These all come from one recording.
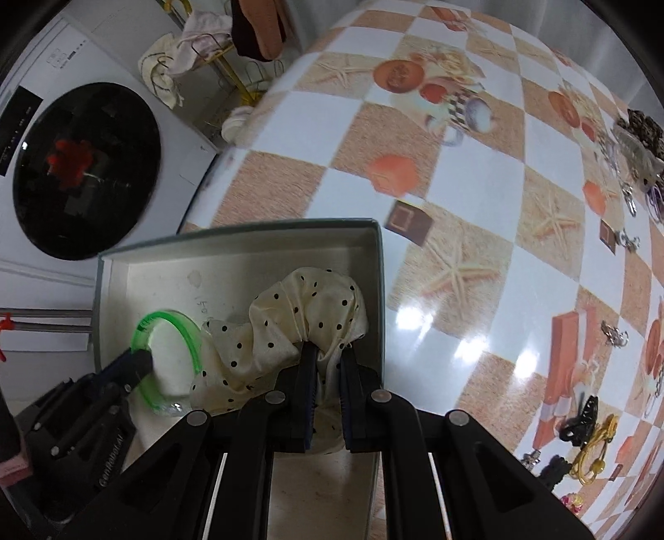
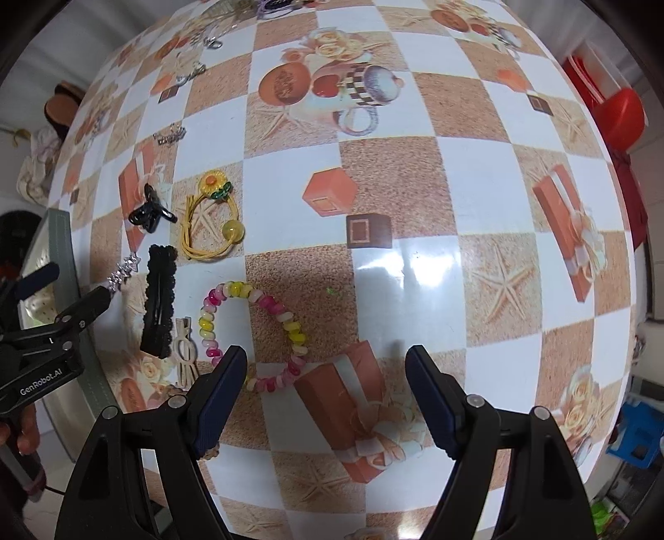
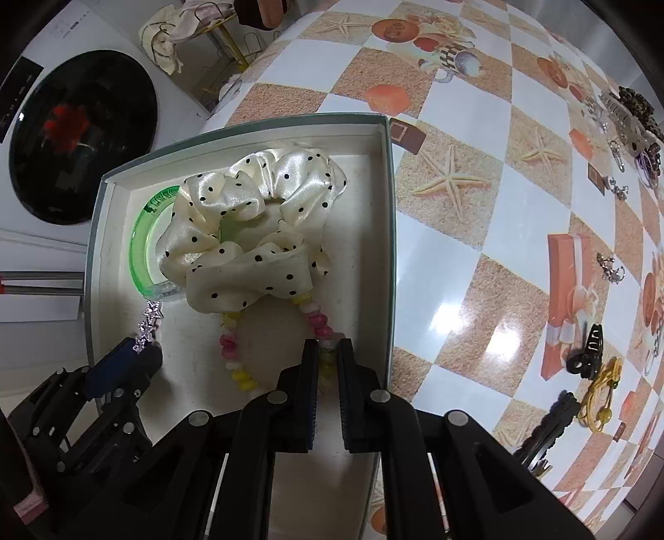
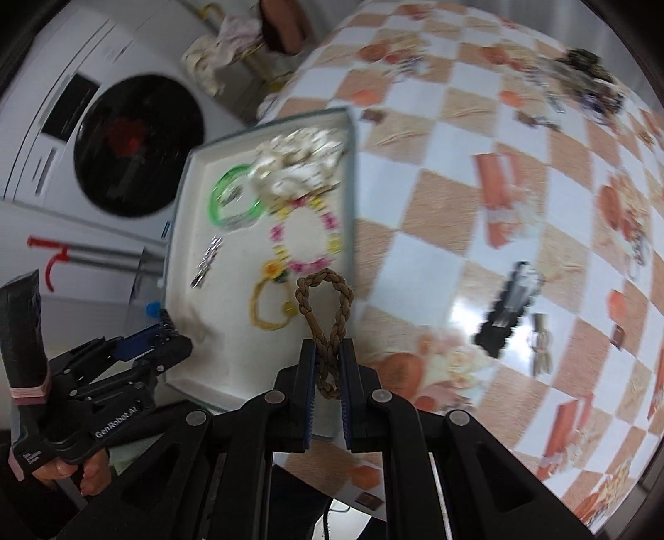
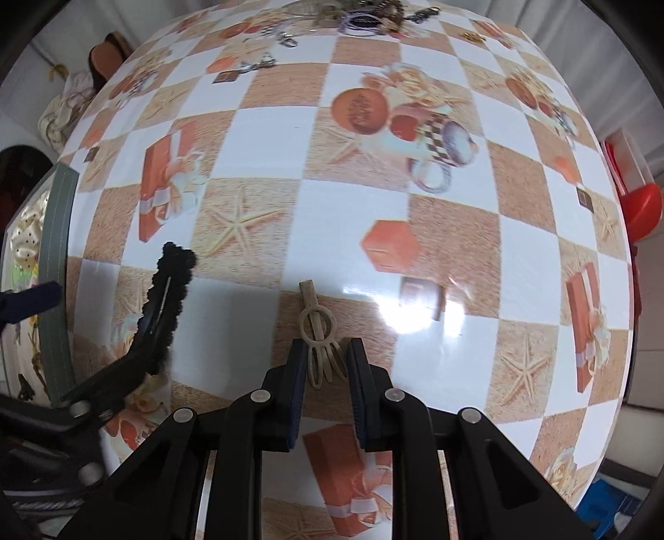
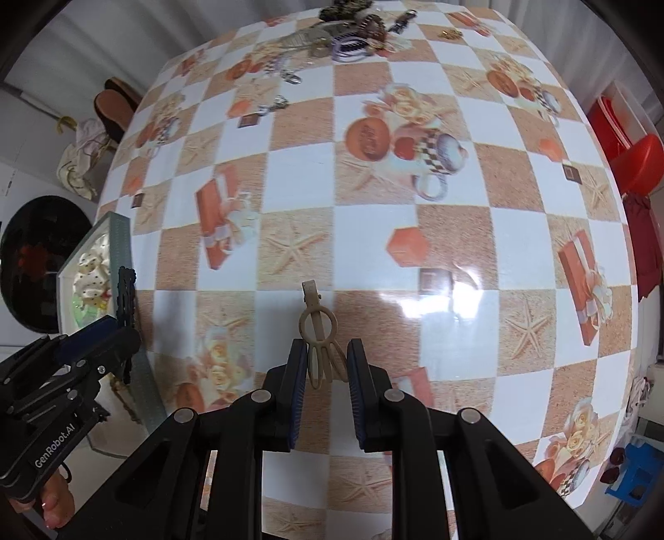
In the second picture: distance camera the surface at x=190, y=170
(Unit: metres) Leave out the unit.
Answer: 0.16
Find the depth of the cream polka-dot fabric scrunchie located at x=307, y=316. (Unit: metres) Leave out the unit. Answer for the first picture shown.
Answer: 0.11
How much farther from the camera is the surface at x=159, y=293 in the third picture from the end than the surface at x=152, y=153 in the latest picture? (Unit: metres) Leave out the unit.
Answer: 0.56
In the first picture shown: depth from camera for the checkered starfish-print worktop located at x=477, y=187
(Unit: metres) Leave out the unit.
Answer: 0.13
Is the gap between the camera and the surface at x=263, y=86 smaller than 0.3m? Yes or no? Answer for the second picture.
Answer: Yes.
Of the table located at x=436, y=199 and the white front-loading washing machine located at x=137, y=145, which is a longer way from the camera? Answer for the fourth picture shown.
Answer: white front-loading washing machine
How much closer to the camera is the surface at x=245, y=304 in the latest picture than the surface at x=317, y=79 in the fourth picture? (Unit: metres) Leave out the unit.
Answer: 0.05
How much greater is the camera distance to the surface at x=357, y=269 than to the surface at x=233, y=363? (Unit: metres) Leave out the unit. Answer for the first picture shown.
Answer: 0.03
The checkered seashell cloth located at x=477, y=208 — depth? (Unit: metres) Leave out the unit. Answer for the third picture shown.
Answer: 0.12
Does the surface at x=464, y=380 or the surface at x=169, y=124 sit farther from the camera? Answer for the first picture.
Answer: surface at x=169, y=124
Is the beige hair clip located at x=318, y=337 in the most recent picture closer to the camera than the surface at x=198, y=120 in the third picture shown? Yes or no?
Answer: Yes.
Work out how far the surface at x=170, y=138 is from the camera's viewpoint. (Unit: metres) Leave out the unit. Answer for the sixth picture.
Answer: 0.26
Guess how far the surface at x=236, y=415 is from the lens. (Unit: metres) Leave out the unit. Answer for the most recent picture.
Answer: 0.06
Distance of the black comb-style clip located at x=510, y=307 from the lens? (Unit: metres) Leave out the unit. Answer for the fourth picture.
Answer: 0.17
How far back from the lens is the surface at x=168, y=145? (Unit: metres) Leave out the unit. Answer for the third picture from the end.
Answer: 0.65
